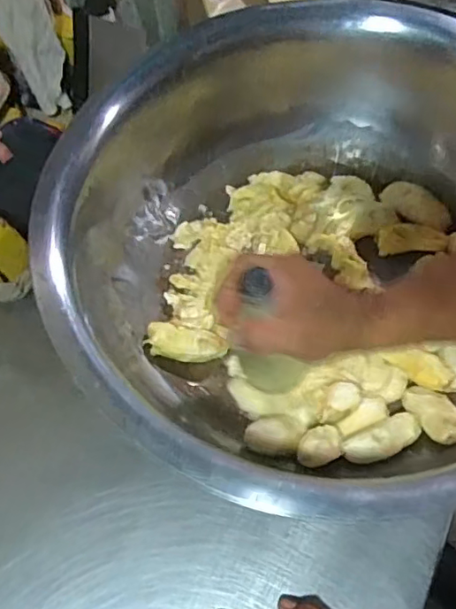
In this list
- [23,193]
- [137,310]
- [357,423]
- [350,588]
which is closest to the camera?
[350,588]

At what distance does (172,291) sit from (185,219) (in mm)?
92

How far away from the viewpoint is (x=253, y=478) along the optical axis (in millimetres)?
381

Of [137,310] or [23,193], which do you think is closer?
[137,310]

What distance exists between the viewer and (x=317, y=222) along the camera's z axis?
0.64 meters

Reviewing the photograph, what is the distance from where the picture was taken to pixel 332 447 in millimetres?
487

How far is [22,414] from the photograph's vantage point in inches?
22.99

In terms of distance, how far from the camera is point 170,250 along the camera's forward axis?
2.094 feet

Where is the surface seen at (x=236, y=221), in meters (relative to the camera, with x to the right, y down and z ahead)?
(0.010, -0.094, 0.655)

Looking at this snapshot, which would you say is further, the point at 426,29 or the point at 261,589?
the point at 426,29

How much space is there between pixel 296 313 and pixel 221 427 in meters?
0.15

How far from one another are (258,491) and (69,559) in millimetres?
233

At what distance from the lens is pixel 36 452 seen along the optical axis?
562mm

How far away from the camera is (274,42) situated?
2.001 feet

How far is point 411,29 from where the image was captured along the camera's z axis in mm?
595

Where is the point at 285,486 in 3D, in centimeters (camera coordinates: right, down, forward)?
(4.0, 12.5, 38.0)

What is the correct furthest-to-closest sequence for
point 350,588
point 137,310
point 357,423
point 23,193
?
1. point 23,193
2. point 137,310
3. point 357,423
4. point 350,588

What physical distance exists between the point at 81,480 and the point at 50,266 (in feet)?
0.71

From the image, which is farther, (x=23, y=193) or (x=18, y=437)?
(x=23, y=193)

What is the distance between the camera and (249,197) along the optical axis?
2.185 ft

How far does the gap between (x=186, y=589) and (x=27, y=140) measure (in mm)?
549

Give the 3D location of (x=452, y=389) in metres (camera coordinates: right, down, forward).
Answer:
(0.215, 0.082, 0.532)

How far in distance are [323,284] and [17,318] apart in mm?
360
